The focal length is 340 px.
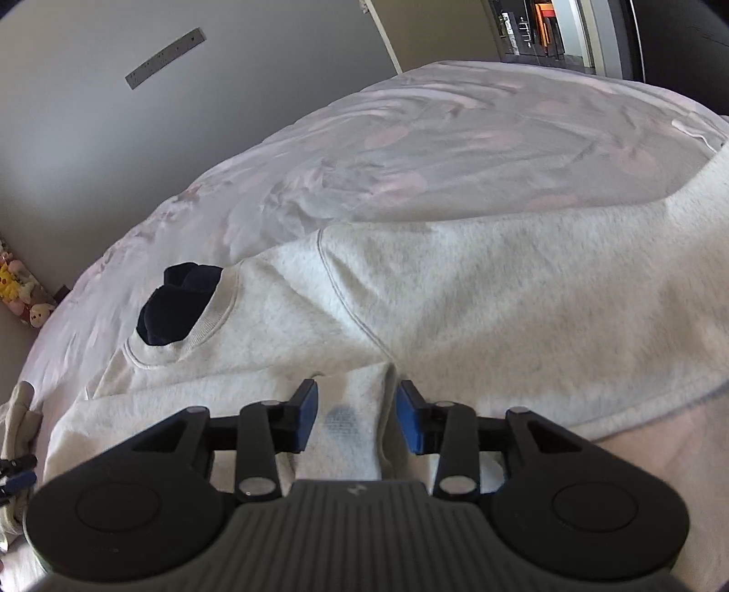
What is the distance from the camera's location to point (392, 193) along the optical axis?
0.360m

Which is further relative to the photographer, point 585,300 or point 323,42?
point 323,42

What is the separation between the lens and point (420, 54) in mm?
1325

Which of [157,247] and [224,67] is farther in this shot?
[224,67]

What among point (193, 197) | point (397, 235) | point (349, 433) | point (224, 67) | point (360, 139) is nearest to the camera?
point (349, 433)

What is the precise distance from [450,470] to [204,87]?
1761mm

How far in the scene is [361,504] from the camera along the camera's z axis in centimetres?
5.2

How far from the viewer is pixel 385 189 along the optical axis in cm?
37.4

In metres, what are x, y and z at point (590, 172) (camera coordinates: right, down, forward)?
(0.232, -0.135, 0.265)

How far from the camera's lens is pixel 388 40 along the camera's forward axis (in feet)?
4.083

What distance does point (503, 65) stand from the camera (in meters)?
0.600

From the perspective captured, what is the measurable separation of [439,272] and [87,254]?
2017 mm

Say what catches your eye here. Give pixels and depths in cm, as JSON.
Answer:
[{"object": "pale grey sweatshirt", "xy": [455, 296], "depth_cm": 22.2}]

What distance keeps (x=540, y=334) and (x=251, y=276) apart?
0.261m

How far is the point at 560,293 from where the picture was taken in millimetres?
199

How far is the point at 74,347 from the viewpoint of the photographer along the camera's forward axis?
497mm

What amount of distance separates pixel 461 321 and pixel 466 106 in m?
0.438

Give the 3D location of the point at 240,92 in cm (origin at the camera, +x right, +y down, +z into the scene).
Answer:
(-55.6, -101.8, 132.3)
